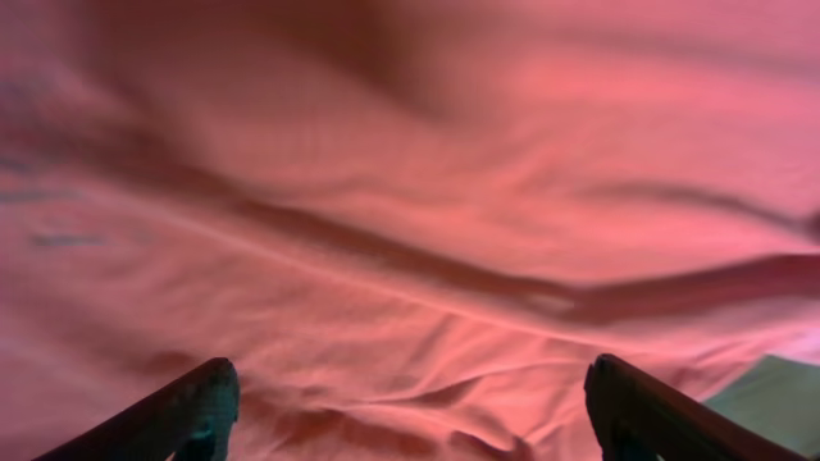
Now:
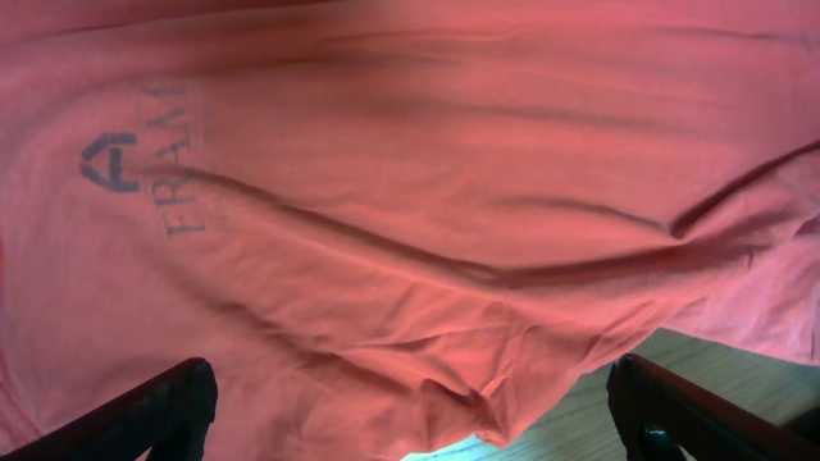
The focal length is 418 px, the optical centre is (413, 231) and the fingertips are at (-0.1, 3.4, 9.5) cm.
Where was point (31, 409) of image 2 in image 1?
out of view
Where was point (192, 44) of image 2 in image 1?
out of view
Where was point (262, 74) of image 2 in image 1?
out of view
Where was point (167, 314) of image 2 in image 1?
[51, 378]
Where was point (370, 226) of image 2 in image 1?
[391, 229]
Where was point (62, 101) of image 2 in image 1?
out of view
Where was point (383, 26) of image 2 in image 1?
out of view
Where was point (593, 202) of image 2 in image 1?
[716, 192]
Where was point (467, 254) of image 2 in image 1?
[532, 267]
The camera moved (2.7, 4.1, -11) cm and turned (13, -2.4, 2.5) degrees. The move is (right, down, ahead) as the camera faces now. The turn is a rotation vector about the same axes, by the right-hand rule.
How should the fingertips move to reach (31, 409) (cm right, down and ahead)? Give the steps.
Match in image 1: out of view, so can't triangulate
Depth ≈ 23.6 cm
Right of the camera ≈ -21.9 cm
Down from the camera ≈ 10.2 cm
From the fingertips = (right, down, depth) - fingertips = (-21.9, 10.2, 23.6) - (-0.1, 3.4, 9.5) = (-21.8, 6.8, 14.1) cm
Between the fingers? no
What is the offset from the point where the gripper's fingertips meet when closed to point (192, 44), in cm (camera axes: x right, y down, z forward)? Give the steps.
Match in image 1: out of view, so can't triangulate
Depth ≈ 24.4 cm
Right of the camera ≈ -13.1 cm
Down from the camera ≈ -11.1 cm
From the fingertips = (right, down, depth) - fingertips = (-13.1, -11.1, 24.4) - (-0.1, 3.4, 9.5) = (-13.0, -14.5, 14.9) cm
Between the fingers? no
